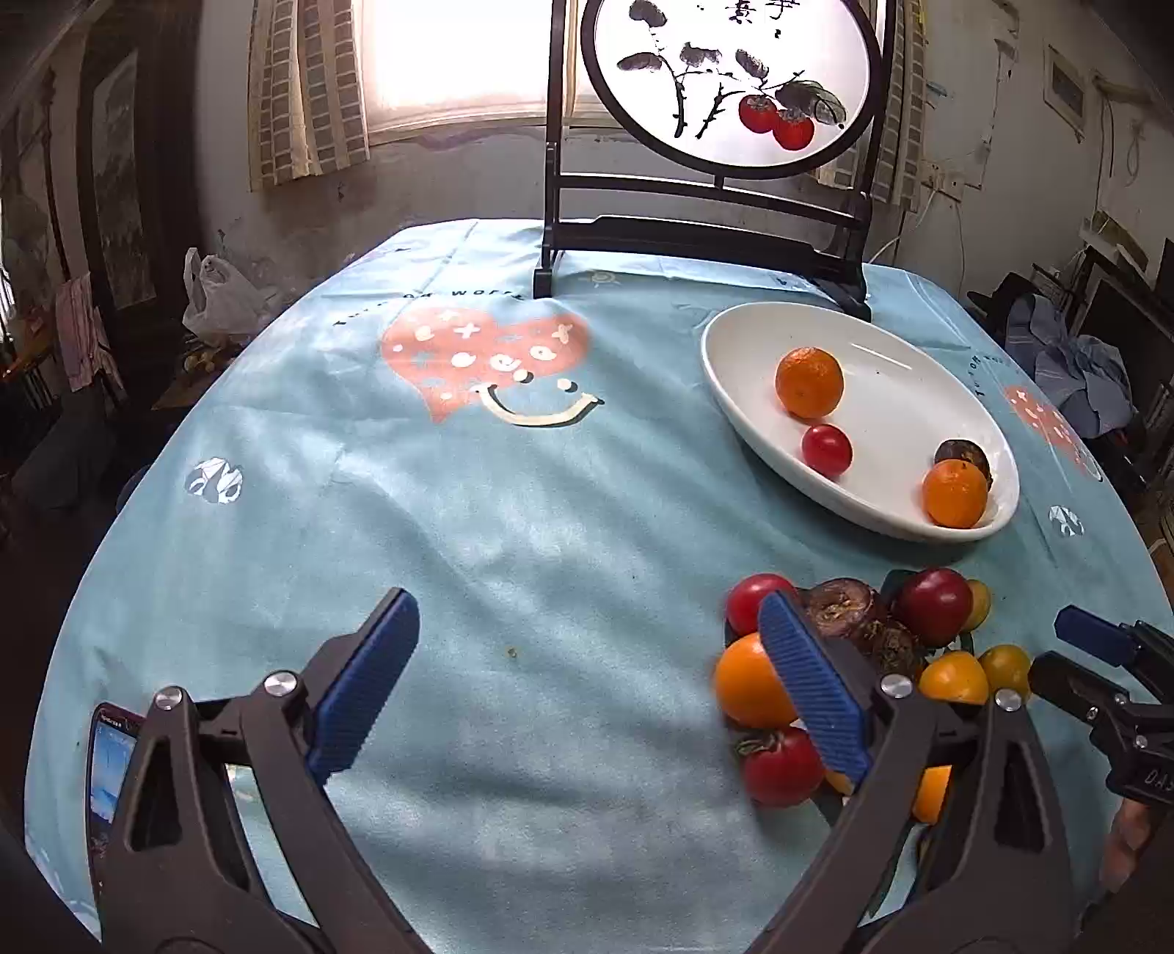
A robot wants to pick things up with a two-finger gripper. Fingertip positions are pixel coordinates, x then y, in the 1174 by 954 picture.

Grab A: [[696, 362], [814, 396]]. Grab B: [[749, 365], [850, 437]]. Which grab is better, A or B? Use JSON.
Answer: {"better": "B", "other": "finger_hits_object"}

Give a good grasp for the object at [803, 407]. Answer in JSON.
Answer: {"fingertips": [[745, 378], [859, 418]]}

